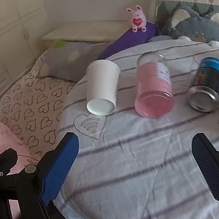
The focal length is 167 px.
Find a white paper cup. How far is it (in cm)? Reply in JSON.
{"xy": [101, 91], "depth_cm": 28.6}
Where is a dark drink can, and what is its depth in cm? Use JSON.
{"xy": [206, 84], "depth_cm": 26.8}
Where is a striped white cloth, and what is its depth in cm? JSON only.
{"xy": [151, 163], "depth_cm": 23.0}
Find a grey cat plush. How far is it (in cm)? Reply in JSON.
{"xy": [200, 28], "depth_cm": 86.7}
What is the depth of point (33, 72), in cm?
127.7
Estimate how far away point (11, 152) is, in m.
0.122
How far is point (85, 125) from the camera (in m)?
0.292
